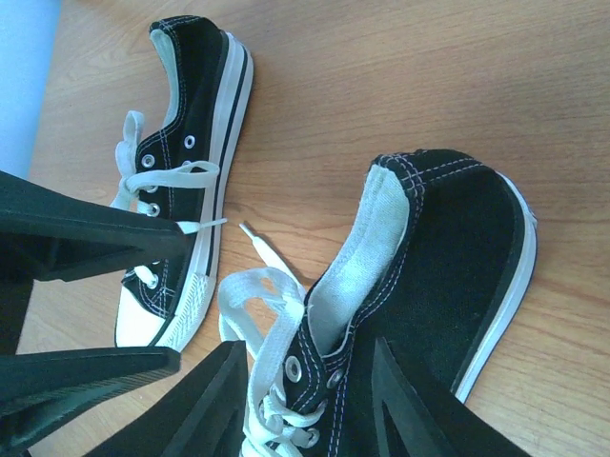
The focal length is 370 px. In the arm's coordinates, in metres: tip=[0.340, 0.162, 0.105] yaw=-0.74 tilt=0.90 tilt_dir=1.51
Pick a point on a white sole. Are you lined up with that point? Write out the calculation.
White sole: pixel (519, 281)
Where the gripper would land if lowered vertically: (414, 341)
Offset right in the picture ≈ 0.036 m
Offset up in the picture ≈ 0.022 m
Picture right, in the arm's axes = (cos(yaw), sin(yaw)) = (cos(-0.74), sin(-0.74)) = (0.738, -0.674)
Picture up, in the arm's axes = (-sin(yaw), cos(yaw)) = (0.674, 0.738)
Move = offset right × picture right + offset up × picture up = 0.036 × (0.738, -0.674) + 0.022 × (0.674, 0.738) = (0.041, -0.008) m
Goal = tip + move = (0.340, 0.162) + (0.041, -0.008) = (0.381, 0.154) m
Distance to move = √(0.041² + (-0.008)²) = 0.042 m
Lined up (within 0.02 m)? 0.042 ≥ 0.02, so no
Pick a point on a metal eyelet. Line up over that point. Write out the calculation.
Metal eyelet: pixel (293, 366)
Where the gripper would land if lowered vertically: (414, 341)
Offset right in the picture ≈ -0.039 m
Offset up in the picture ≈ -0.010 m
Picture right, in the arm's axes = (cos(yaw), sin(yaw)) = (cos(-0.74), sin(-0.74)) = (0.738, -0.674)
Picture up, in the arm's axes = (-sin(yaw), cos(yaw)) = (0.674, 0.738)
Move = offset right × picture right + offset up × picture up = -0.039 × (0.738, -0.674) + (-0.010) × (0.674, 0.738) = (-0.036, 0.019) m
Goal = tip + move = (0.340, 0.162) + (-0.036, 0.019) = (0.304, 0.181) m
Distance to move = √((-0.036)² + 0.019²) = 0.041 m
Lined up before moving (within 0.02 m)? 0.041 ≥ 0.02, so no
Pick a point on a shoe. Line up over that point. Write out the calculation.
Shoe: pixel (174, 171)
Where the gripper would land if lowered vertically: (414, 341)
Offset right in the picture ≈ -0.146 m
Offset up in the picture ≈ 0.097 m
Picture right, in the arm's axes = (cos(yaw), sin(yaw)) = (cos(-0.74), sin(-0.74)) = (0.738, -0.674)
Picture up, in the arm's axes = (-sin(yaw), cos(yaw)) = (0.674, 0.738)
Move = offset right × picture right + offset up × picture up = -0.146 × (0.738, -0.674) + 0.097 × (0.674, 0.738) = (-0.042, 0.170) m
Goal = tip + move = (0.340, 0.162) + (-0.042, 0.170) = (0.298, 0.332) m
Distance to move = √((-0.042)² + 0.170²) = 0.175 m
Lined up before moving (within 0.02 m)? 0.175 ≥ 0.02, so no
